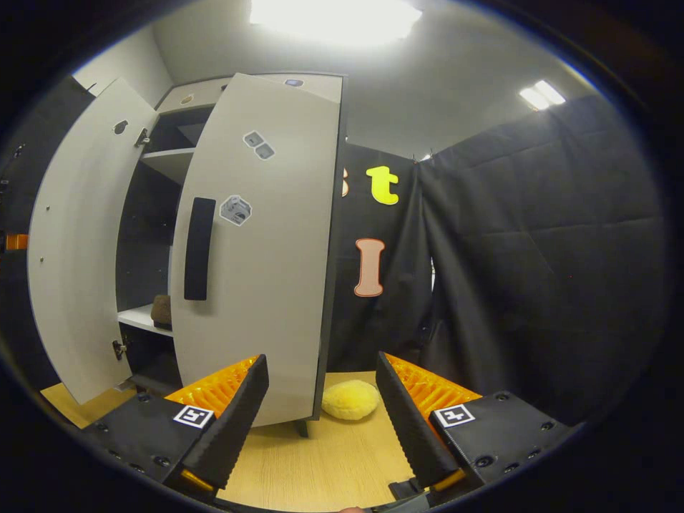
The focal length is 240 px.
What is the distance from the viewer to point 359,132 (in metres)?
1.19

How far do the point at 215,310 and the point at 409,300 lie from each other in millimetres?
994

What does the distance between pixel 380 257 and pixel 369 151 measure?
0.69m

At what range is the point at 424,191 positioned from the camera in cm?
116.5

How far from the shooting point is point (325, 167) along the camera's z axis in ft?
1.28

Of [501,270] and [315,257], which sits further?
[501,270]

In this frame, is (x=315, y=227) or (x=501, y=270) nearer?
(x=315, y=227)

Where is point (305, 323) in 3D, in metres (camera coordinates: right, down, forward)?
(-0.062, 0.130, 0.374)

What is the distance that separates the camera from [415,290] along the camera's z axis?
1.10 m

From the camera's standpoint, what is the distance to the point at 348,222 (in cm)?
108.9

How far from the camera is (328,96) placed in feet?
1.29

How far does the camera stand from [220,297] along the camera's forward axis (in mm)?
276

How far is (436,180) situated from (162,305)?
49.75 inches

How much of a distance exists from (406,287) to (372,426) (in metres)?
0.77

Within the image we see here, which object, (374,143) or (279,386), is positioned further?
(374,143)

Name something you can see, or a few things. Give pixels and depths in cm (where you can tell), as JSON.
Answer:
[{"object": "yellow plush ball", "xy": [350, 401], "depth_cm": 54.0}, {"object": "tall grey shoe cabinet", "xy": [189, 99]}]

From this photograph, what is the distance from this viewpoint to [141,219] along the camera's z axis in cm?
42.2

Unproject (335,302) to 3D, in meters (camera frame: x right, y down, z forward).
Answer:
(-0.029, 0.242, 1.044)
